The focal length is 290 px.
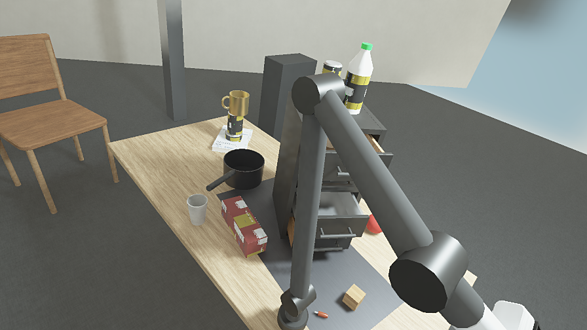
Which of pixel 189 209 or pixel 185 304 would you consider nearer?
pixel 189 209

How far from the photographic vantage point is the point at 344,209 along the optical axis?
3.330 ft

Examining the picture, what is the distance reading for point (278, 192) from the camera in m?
1.079

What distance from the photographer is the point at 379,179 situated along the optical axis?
36.9 cm

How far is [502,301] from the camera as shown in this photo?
392mm

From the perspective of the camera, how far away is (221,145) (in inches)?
55.64

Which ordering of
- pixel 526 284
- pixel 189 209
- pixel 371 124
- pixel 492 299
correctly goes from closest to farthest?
pixel 371 124, pixel 189 209, pixel 492 299, pixel 526 284

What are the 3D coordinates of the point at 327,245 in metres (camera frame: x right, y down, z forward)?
(0.115, 0.270, 0.983)

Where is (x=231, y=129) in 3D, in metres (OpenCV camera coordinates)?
(-0.299, -0.172, 1.421)

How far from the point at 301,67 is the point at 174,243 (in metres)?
1.578

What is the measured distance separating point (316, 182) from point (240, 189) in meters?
0.707

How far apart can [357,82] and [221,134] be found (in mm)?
863

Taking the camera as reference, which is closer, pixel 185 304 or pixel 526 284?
pixel 185 304

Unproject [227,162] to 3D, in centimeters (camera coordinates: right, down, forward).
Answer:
(-28.4, -1.0, 127.0)

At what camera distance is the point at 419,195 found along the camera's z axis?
95.48 inches

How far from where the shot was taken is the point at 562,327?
161.7 centimetres

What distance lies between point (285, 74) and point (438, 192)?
5.303ft

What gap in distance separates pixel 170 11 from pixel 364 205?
2.101m

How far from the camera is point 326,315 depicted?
815 millimetres

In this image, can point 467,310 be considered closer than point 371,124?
Yes

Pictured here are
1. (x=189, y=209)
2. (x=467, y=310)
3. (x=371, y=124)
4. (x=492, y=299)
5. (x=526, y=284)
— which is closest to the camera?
(x=467, y=310)

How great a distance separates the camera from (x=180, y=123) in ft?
9.062

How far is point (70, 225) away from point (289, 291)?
1.545 meters
